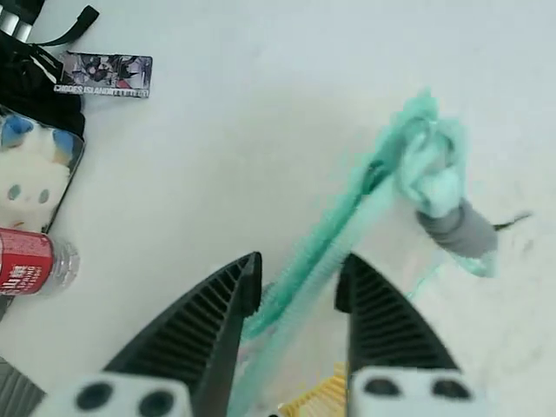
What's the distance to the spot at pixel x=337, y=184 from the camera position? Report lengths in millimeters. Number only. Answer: 336
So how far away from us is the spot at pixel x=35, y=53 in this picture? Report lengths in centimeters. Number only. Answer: 39.6
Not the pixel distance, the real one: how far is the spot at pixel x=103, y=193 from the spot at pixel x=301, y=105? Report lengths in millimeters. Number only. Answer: 235
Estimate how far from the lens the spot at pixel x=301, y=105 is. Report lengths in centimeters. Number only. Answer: 36.4
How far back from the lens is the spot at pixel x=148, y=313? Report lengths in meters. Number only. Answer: 0.376
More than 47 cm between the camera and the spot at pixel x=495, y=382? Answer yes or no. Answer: No.
